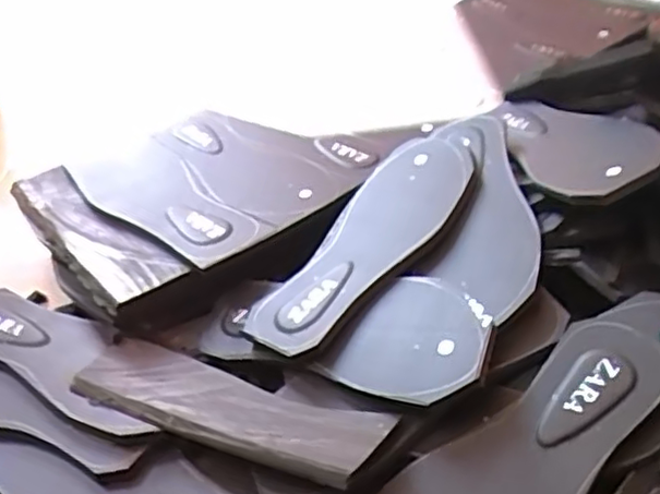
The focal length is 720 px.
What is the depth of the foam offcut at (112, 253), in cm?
66.9
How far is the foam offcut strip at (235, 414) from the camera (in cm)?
52.9
